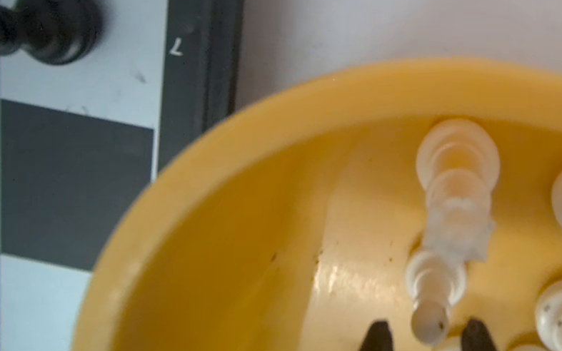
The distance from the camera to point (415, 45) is 10.9 cm.
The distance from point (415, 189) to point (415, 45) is 3.4 cm.
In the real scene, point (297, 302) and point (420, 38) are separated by 7.3 cm, point to point.
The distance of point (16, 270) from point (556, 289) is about 12.9 cm.
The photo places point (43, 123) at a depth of 12.5 cm.
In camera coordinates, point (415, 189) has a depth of 11.9 cm.
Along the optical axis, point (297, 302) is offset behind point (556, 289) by 2.7 cm.
